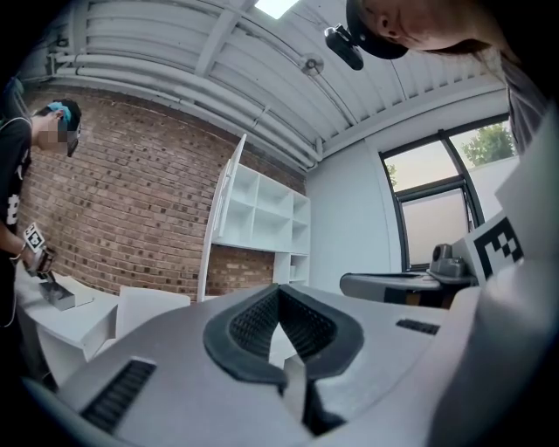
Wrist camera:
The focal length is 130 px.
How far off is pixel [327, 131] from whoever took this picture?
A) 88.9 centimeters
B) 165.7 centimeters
B) 165.7 centimeters
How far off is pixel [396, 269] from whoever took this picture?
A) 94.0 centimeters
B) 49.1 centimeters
A) 94.0 centimeters
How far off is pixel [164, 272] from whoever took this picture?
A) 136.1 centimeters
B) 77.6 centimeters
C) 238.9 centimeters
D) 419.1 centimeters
B) 77.6 centimeters
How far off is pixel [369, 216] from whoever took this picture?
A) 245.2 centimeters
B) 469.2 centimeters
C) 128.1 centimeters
C) 128.1 centimeters
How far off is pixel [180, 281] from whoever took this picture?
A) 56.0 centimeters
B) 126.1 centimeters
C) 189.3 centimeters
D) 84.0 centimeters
D) 84.0 centimeters
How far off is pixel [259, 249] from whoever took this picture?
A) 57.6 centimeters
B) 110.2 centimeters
B) 110.2 centimeters
